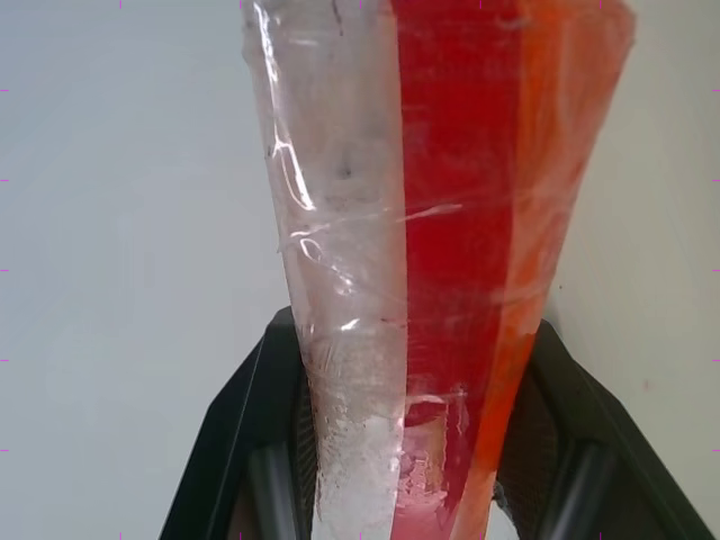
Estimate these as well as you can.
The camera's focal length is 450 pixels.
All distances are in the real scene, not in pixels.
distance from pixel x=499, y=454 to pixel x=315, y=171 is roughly 5 centimetres
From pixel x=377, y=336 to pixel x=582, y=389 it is 3 centimetres.
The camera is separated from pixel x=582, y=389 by 6 centimetres.
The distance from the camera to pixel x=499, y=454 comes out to 7 centimetres.
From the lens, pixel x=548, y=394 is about 6 centimetres away.
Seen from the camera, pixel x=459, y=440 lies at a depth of 7 centimetres.
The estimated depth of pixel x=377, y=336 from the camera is 6 centimetres.
